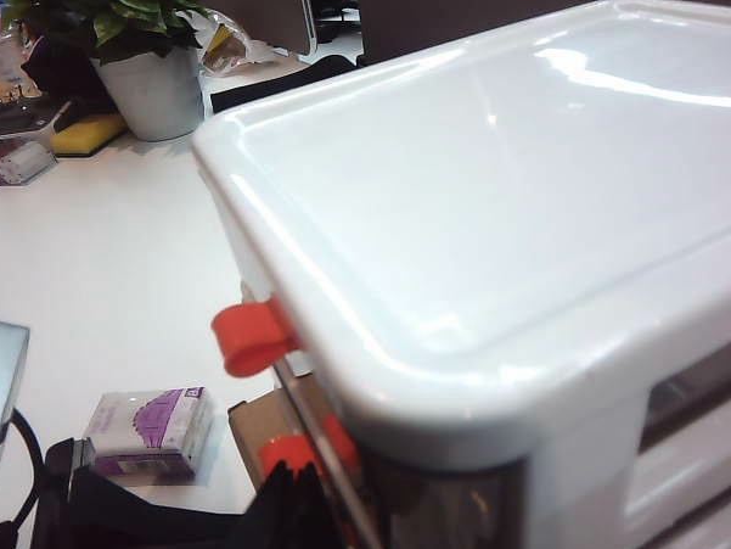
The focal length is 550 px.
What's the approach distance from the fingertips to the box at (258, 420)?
It's 5.1 in.
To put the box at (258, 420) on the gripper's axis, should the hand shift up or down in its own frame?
Go down.
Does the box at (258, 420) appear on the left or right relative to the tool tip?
For the box at (258, 420), it's left.
